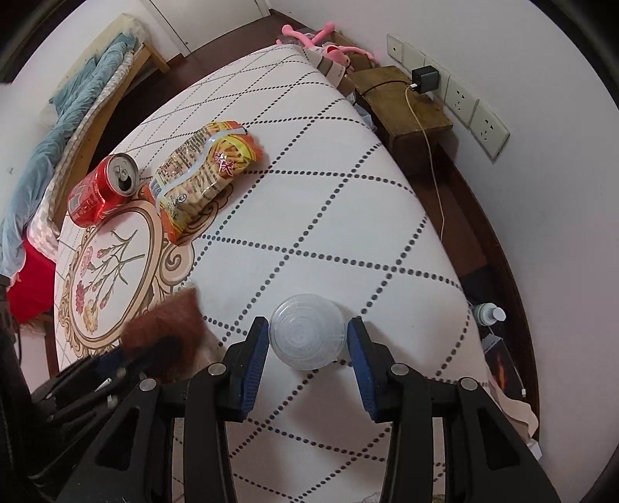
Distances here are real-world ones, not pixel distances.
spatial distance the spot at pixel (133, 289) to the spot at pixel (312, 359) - 0.171 m
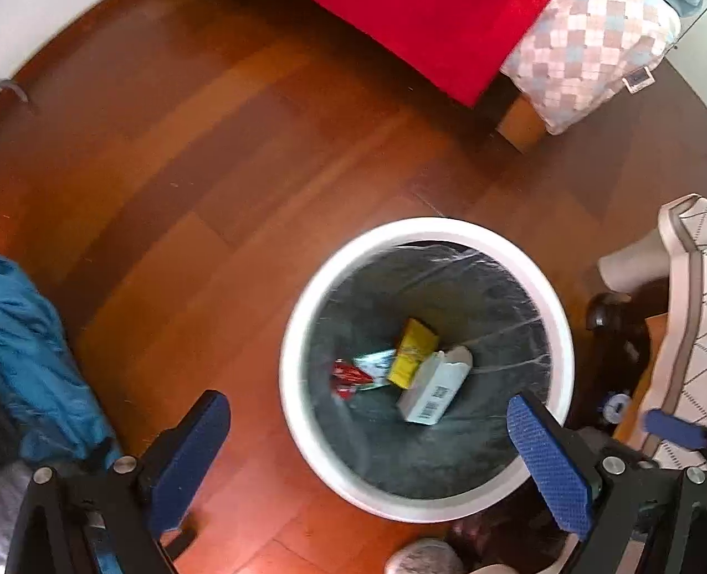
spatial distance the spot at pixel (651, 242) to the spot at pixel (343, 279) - 0.550 m
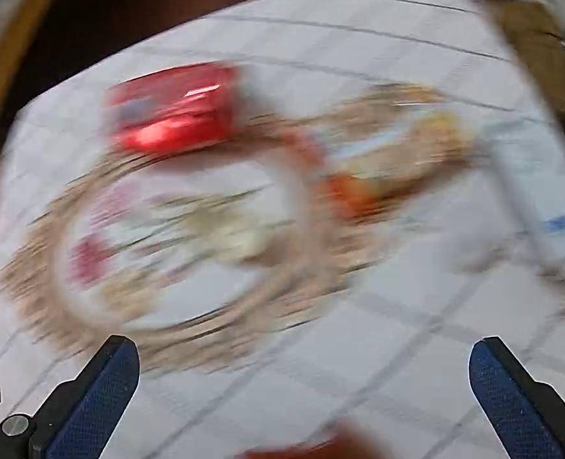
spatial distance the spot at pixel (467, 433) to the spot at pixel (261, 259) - 0.170 m
